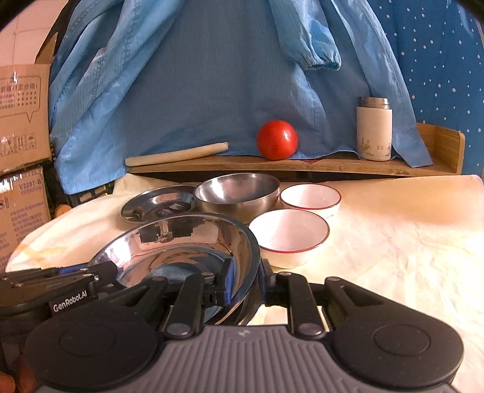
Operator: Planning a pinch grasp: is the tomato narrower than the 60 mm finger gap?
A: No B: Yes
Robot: A
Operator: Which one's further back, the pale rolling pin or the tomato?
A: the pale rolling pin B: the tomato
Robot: A
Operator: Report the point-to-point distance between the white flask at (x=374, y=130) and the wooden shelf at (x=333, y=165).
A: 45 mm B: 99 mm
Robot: B
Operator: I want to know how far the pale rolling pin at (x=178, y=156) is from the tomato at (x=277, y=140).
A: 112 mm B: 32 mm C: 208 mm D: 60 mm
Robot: C
